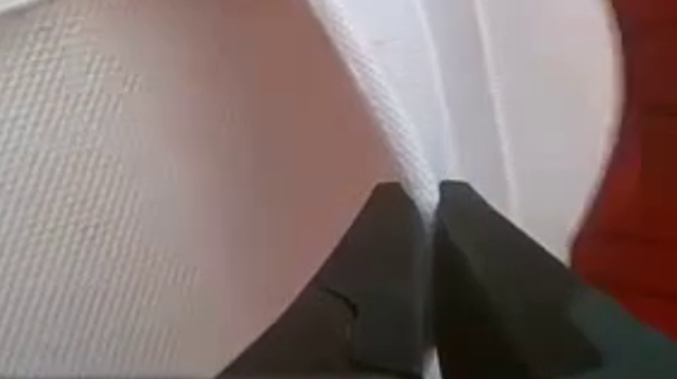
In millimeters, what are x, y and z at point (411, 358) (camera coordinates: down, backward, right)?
(13, -64, 6)

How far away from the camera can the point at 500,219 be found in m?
0.093

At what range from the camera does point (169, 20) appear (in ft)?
0.463

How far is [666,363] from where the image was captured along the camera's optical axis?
0.207ft

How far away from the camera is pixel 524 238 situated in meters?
0.087

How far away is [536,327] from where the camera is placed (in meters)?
0.068

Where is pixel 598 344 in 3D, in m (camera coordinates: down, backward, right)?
(0.013, -0.066, 0.022)

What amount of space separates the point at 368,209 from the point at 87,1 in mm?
75

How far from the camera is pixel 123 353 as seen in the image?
5.03 inches

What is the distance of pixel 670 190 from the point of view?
286 mm

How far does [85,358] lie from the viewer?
0.411ft

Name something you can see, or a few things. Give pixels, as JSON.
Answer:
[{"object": "pink slide", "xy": [46, 200]}]
